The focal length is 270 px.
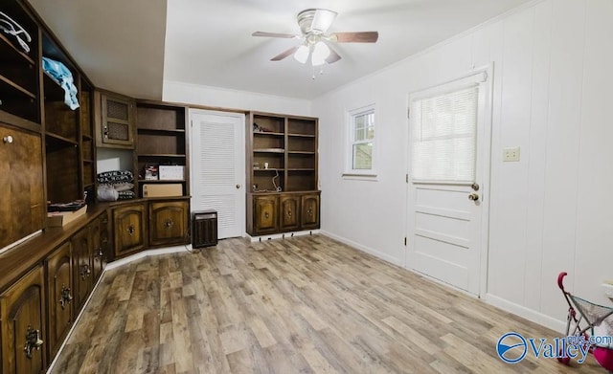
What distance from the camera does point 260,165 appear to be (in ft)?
16.5

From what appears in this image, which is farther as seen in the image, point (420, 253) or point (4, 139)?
point (420, 253)

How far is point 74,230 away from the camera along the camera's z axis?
199cm

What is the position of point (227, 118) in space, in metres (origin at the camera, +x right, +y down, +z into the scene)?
(-1.36, -1.19, 4.64)

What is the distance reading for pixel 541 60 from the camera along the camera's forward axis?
2.14 meters

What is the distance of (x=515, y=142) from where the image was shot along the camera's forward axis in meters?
2.32

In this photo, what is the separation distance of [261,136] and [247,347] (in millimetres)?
3799

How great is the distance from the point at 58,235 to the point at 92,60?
1751mm

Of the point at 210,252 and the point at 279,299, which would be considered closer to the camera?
the point at 279,299

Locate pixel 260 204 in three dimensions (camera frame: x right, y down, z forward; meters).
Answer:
(-0.80, 0.30, 4.64)

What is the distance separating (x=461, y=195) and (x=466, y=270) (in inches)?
29.7

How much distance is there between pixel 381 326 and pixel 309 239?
2703mm

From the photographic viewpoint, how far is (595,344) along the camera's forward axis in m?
1.61

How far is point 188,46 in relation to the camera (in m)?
2.97

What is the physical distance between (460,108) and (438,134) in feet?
1.10

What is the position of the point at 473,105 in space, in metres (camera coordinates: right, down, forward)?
(1.64, -0.80, 2.64)

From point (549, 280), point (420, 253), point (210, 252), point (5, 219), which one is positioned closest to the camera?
point (5, 219)

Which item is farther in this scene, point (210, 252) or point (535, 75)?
point (210, 252)

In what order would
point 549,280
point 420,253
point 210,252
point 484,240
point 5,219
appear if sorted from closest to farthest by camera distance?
point 5,219 < point 549,280 < point 484,240 < point 420,253 < point 210,252

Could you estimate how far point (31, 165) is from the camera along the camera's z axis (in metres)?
1.71

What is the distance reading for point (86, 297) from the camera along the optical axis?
2381mm

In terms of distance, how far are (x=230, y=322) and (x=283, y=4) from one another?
2645 millimetres

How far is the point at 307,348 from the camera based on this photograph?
188cm
